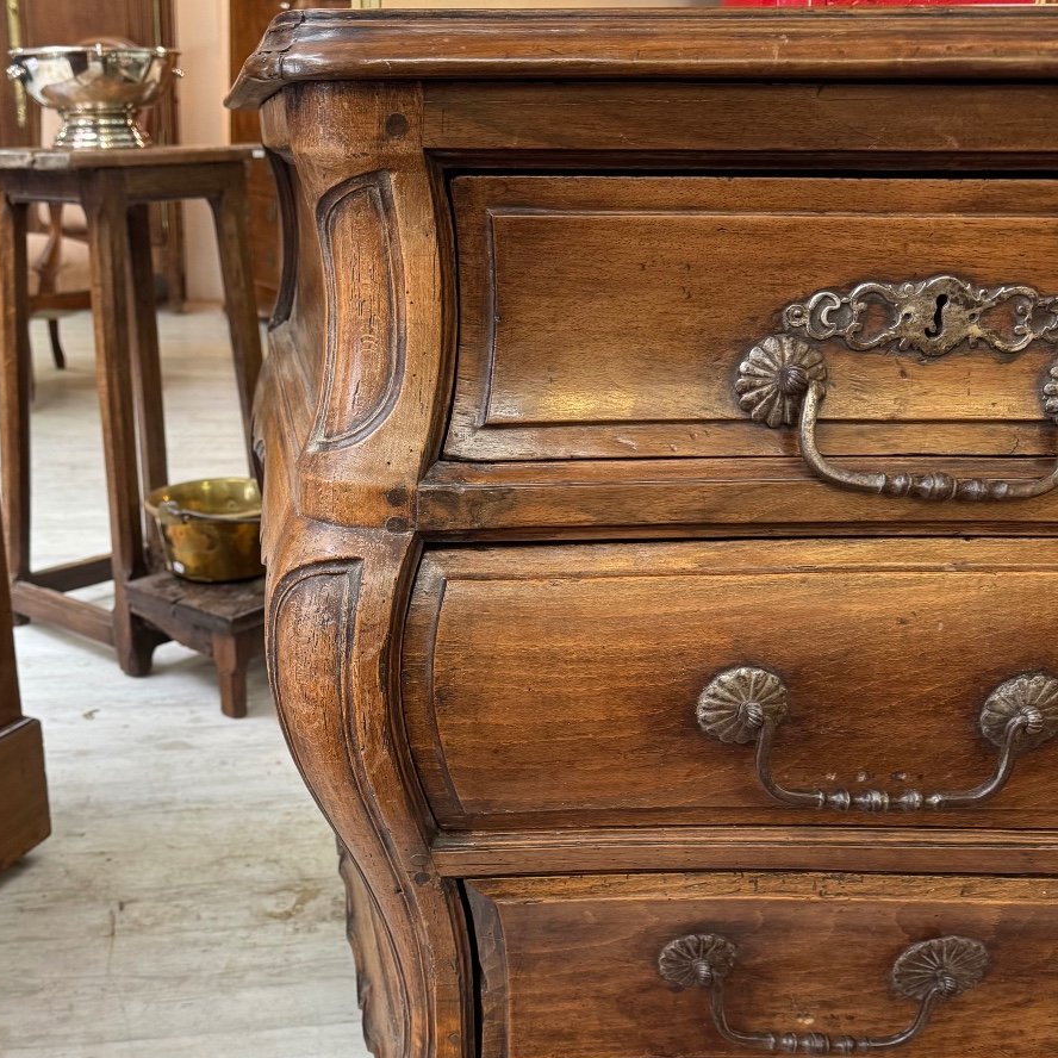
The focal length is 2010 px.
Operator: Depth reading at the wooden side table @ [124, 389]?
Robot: Close to 2.87m.
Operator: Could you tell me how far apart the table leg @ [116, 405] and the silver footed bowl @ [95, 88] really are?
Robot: About 0.44m, straight-line.
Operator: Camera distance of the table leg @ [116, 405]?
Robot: 2.86m from the camera.
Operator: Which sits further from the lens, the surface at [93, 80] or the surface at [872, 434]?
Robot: I think the surface at [93, 80].
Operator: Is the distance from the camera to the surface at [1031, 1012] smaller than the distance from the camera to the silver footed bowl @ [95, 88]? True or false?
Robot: true
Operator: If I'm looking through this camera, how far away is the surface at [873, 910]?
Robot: Around 1.70m.
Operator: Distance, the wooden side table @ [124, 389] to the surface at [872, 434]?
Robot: 1.51m
